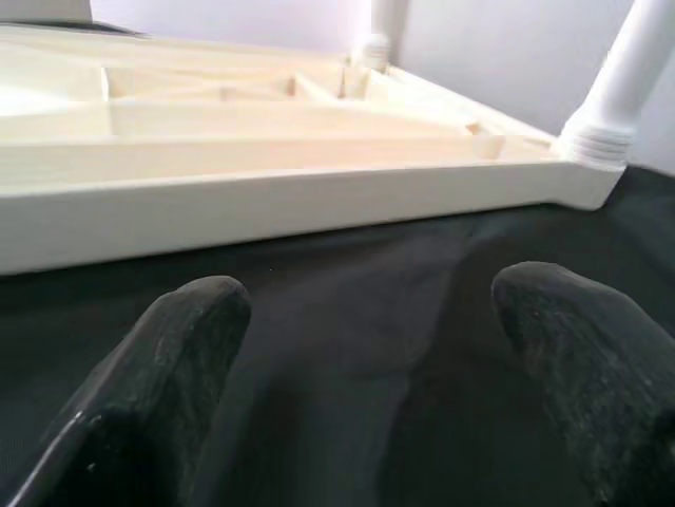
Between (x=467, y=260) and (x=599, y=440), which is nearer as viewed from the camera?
(x=599, y=440)

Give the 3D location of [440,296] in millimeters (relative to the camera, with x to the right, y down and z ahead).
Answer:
(45, 22, 186)

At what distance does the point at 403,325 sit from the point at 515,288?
8.2 centimetres

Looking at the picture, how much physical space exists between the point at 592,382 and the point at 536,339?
1.7 cm

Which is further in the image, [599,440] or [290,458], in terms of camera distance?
[290,458]

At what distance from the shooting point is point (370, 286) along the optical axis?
0.188m

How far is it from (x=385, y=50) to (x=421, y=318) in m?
0.459

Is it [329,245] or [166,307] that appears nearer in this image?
[166,307]

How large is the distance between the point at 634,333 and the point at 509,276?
29 millimetres

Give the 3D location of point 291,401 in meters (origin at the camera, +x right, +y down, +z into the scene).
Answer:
(-0.015, 0.050, 0.137)

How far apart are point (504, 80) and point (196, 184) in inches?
17.69

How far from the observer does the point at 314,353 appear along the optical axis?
15.3 cm

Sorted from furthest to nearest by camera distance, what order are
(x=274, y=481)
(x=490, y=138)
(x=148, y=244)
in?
1. (x=490, y=138)
2. (x=148, y=244)
3. (x=274, y=481)

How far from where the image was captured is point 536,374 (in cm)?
8.4

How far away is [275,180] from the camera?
17.2cm

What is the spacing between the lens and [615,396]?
0.198ft

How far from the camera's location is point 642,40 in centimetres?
26.1

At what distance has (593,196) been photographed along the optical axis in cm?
27.6

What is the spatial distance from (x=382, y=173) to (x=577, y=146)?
0.164 meters

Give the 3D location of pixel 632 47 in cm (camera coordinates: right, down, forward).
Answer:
(18.2, -12.3, 26.4)

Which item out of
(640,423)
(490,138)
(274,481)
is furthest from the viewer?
(490,138)

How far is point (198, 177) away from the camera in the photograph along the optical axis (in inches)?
6.34

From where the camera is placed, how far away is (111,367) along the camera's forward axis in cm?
6.1
